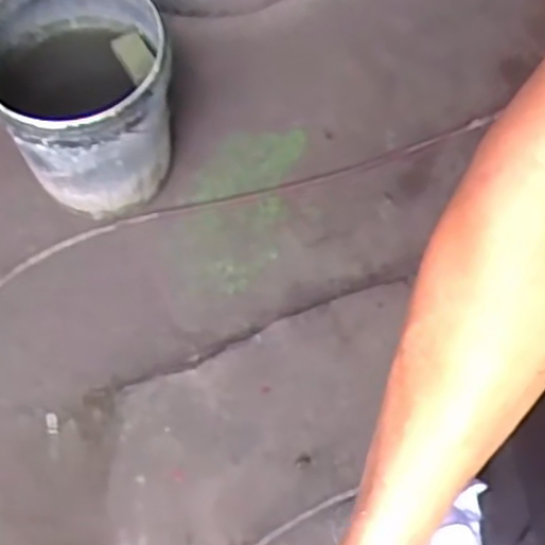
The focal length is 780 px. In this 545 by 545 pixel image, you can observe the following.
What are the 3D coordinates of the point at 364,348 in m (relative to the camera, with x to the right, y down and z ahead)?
(0.154, 0.128, 1.304)

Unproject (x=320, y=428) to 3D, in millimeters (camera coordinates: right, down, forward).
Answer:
(79, 255, 1263)

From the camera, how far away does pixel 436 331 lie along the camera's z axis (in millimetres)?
360

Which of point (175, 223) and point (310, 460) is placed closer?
point (310, 460)

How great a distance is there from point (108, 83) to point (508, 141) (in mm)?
1102

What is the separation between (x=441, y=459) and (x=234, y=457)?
0.91m

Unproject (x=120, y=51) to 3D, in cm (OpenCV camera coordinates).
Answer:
(-25.9, -37.6, 132.8)

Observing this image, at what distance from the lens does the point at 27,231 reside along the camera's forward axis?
1.45 m

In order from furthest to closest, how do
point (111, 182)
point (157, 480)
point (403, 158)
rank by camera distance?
point (403, 158) → point (111, 182) → point (157, 480)

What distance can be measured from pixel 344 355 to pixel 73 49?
679mm

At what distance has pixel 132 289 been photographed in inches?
56.34

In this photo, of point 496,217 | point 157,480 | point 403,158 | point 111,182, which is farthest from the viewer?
point 403,158

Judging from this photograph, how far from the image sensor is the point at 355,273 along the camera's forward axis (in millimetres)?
1439

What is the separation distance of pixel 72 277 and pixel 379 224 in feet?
1.91

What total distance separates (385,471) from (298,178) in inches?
46.46

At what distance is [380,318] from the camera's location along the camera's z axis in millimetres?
1335

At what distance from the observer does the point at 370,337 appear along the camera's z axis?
1311mm

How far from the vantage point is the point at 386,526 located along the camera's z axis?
1.249ft

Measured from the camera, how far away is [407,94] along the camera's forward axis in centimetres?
162.8

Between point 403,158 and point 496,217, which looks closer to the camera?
point 496,217

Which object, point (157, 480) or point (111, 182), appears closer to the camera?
point (157, 480)

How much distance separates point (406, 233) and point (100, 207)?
0.57m

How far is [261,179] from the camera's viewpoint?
1.54 metres
